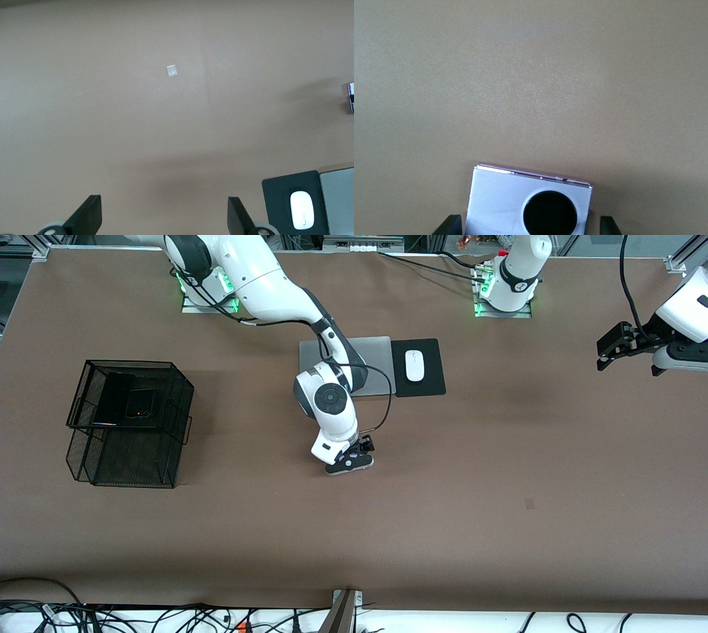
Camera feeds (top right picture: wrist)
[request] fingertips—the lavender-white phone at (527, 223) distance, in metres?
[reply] 0.023 m
